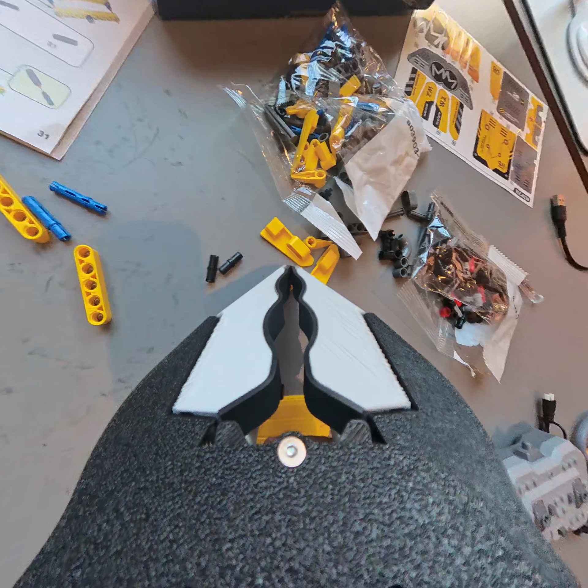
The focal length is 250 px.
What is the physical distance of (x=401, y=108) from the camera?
16.8cm

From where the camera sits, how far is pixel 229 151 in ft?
0.51

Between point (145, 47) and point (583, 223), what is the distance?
0.45m

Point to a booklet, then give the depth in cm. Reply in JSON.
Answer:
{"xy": [47, 63], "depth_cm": 12.5}

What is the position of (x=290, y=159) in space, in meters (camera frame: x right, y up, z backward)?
(-0.002, 0.092, -0.168)

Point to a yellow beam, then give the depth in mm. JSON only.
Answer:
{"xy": [92, 284], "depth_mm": 127}

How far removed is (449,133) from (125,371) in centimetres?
30.6

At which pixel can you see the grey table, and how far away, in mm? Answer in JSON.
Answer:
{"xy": [159, 159], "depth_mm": 141}

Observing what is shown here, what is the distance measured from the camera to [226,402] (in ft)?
0.21

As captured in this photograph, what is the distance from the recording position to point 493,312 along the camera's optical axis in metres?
0.18

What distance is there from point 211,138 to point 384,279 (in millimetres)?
151

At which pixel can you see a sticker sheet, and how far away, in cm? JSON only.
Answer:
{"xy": [471, 101], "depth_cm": 23.4}

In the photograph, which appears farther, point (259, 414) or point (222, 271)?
point (222, 271)

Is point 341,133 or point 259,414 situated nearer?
point 259,414

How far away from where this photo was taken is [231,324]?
92 mm

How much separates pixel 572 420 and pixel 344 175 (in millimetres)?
337

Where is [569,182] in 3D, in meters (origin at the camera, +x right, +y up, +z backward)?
(0.315, 0.127, -0.282)

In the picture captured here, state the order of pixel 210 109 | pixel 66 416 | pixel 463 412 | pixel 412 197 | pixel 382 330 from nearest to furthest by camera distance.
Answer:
pixel 463 412
pixel 382 330
pixel 66 416
pixel 210 109
pixel 412 197

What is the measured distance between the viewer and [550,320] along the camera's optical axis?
252 mm

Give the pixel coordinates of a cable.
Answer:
[560, 222]

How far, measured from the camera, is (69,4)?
130mm

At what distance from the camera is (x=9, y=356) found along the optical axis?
11.4 centimetres
